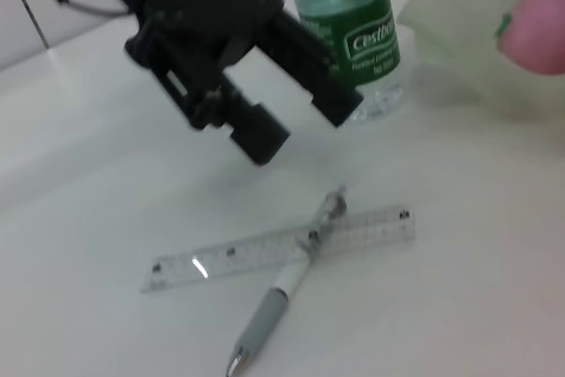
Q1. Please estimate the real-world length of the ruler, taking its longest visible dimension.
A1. 0.159 metres

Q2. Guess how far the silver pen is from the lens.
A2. 0.371 metres

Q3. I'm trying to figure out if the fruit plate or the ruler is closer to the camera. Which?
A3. the ruler

